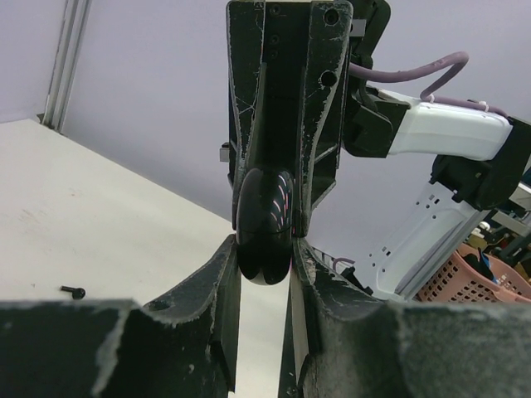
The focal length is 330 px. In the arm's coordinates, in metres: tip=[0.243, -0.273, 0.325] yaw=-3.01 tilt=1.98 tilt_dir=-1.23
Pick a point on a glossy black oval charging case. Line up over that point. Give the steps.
Glossy black oval charging case: at (264, 222)
Spot straight below the gripper: (265, 240)
Offset right in the picture ≈ -0.007 m
Offset up in the picture ≈ -0.018 m (measured in the arm's xy plane; from this camera angle, the point appears above the landing spot)
Picture right, in the arm's axes = (cos(yaw), sin(yaw)) = (cos(-3.01), sin(-3.01)) = (-0.991, -0.131)
Picture up, in the arm's axes = (-sin(yaw), cos(yaw)) = (0.131, -0.991)
Move = offset right × picture right + offset up × picture up = -0.007 × (-0.991, -0.131) + (-0.018) × (0.131, -0.991) = (0.005, 0.019) m
New position = tip + move = (0.243, -0.273) + (0.005, 0.019) = (0.248, -0.254) m
Distance to move = √(0.005² + 0.019²) = 0.01965 m
Lined up to begin with (within 0.02 m)? 0.01965 < 0.02, so yes
